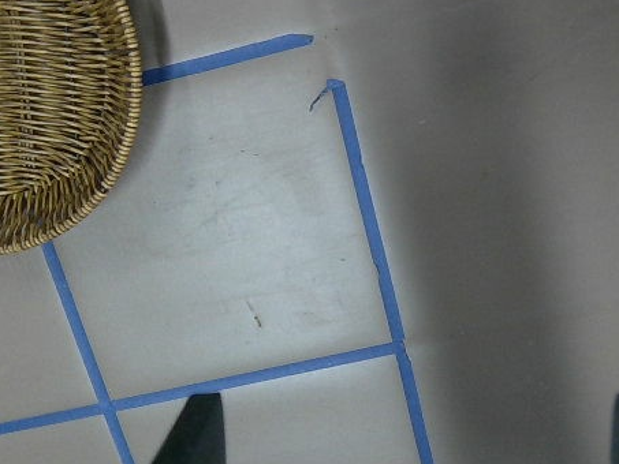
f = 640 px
Measured in 3D, the distance from point (379, 124) to point (411, 322) is one hundred fifty-one millimetres.
In this image, the depth of point (529, 100) is roughly four hundred seventeen millimetres.
The distance of point (12, 126) from point (120, 187) is about eighty-one millimetres.
A straight line from point (194, 452) to point (529, 100) would be three hundred sixty-six millimetres long.
The picture puts point (379, 124) at a depth of four hundred thirty-three millimetres.
Between point (194, 452) and point (120, 187), the one that lies farther from the camera is point (120, 187).
